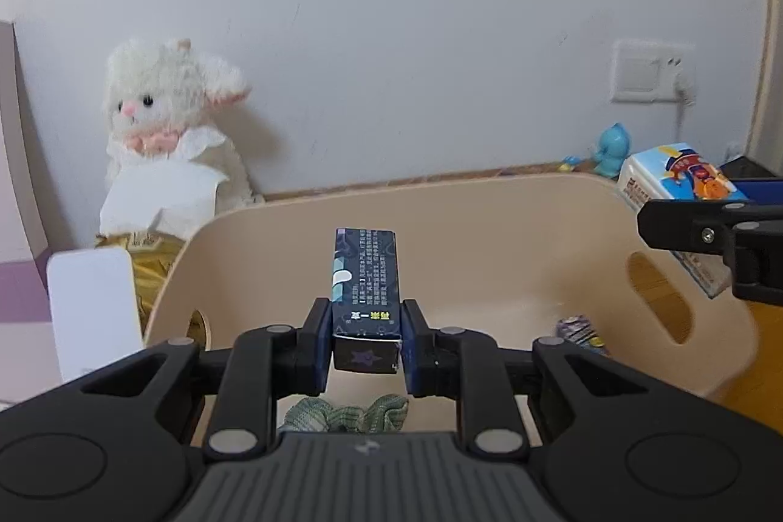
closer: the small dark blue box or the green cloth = the small dark blue box
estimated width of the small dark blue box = 21 mm
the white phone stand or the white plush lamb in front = the white phone stand
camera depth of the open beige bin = 315 mm
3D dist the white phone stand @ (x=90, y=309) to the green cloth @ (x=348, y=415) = 172 mm
